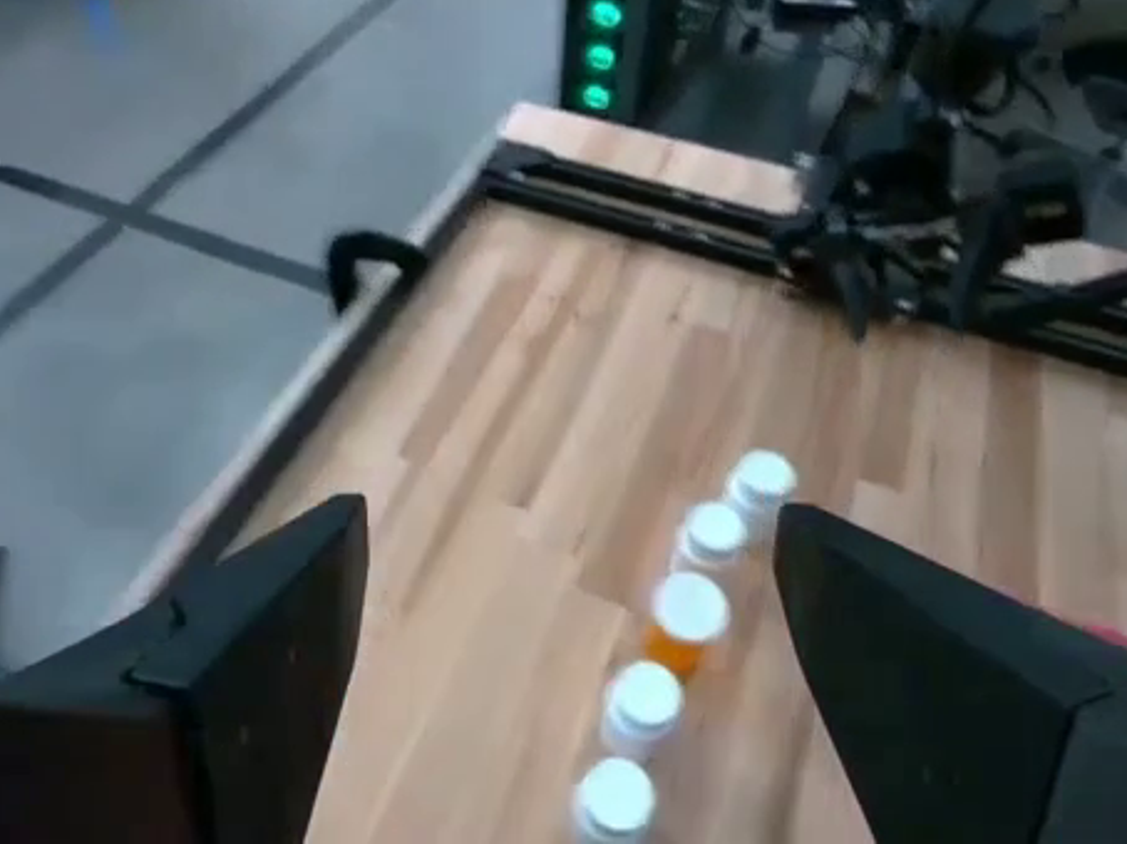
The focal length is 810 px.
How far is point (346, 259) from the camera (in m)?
0.737
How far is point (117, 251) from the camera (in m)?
2.098
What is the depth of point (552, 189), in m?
0.834
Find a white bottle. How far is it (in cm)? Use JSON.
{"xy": [641, 716], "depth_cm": 43.8}
